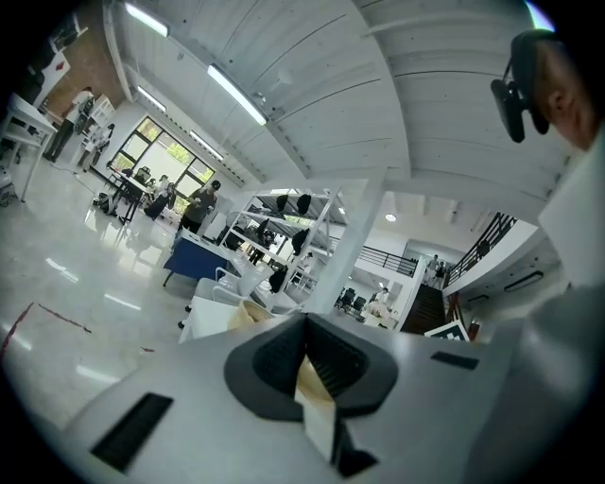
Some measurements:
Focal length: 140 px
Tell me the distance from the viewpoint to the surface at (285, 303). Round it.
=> 1.6 meters.
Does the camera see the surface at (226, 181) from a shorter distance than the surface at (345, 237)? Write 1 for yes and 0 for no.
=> 0
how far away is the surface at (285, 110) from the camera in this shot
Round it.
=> 1.7 meters.
